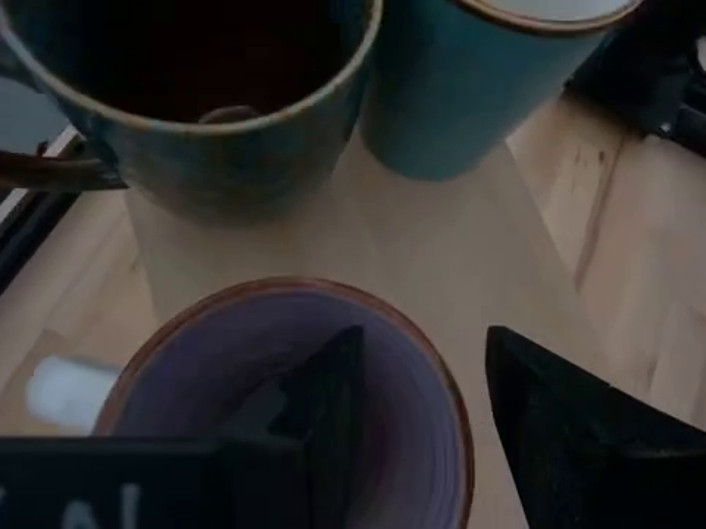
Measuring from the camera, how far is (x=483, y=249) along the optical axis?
0.24 metres

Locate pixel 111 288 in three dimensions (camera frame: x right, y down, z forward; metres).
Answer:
(-0.173, 0.017, 0.353)

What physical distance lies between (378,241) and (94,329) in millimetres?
228

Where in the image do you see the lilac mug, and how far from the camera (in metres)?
(243, 341), 0.119 metres

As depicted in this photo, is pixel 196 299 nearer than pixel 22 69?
No

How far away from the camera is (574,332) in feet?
0.77

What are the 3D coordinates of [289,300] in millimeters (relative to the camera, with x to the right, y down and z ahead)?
(-15, 9, 117)

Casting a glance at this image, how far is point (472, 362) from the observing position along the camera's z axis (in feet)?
0.73

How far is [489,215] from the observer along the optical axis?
24.7 cm

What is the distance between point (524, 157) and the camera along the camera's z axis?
433mm

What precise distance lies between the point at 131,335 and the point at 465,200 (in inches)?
9.84

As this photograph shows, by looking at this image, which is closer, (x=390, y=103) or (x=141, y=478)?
(x=141, y=478)

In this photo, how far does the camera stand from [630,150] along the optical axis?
0.45m

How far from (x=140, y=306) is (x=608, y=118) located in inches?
18.01

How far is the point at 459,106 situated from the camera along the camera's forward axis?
17.9 centimetres

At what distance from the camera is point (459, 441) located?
0.11m

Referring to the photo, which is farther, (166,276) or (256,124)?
(166,276)

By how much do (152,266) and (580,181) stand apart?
1.247 ft
